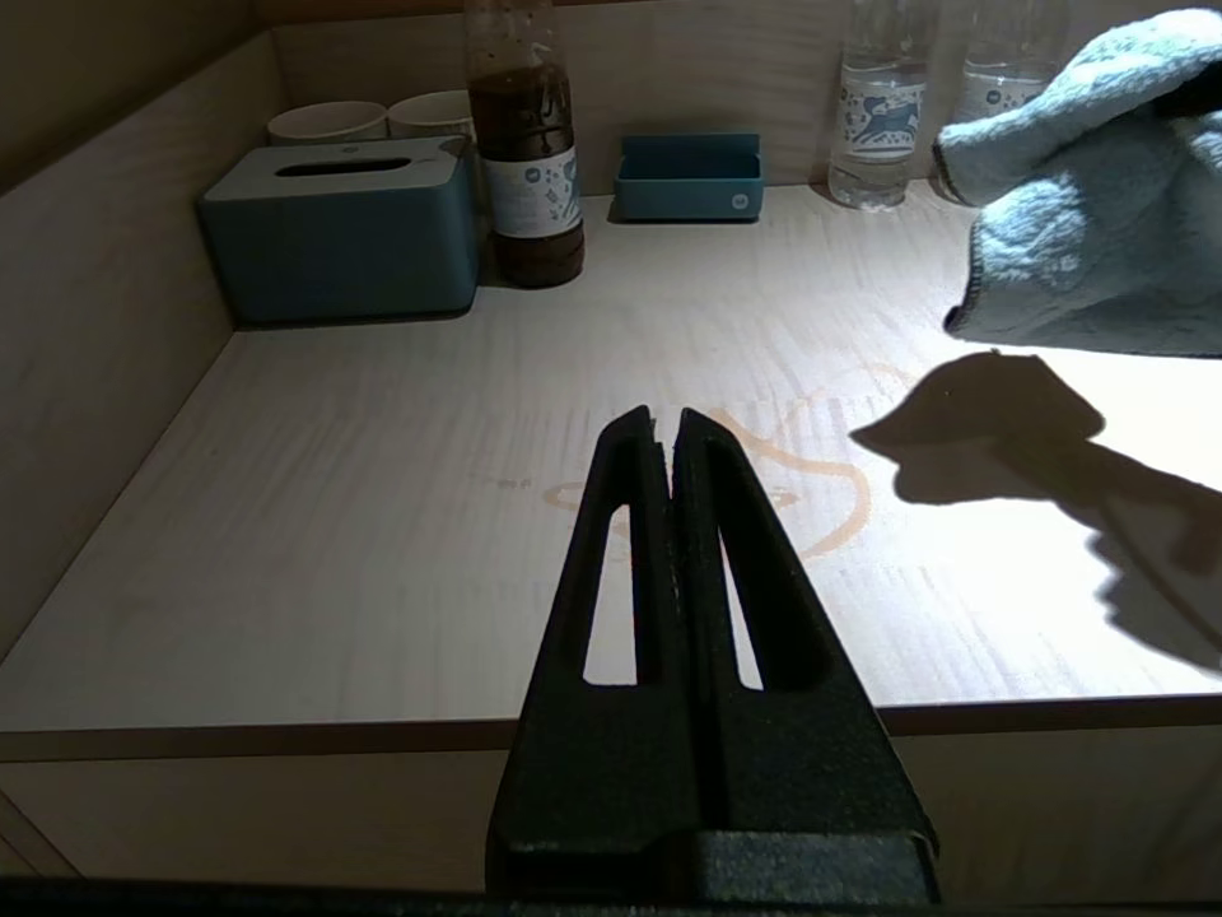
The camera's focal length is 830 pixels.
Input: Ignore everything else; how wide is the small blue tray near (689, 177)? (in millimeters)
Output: 75 millimeters
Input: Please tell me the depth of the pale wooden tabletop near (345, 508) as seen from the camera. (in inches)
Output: Roughly 16.3 inches from the viewpoint.
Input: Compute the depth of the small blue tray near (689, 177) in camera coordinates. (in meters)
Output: The camera is 0.673 meters from the small blue tray near (689, 177).
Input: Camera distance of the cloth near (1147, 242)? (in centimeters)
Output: Around 30.2 centimeters.
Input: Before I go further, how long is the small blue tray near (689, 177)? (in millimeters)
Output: I'd guess 120 millimeters.
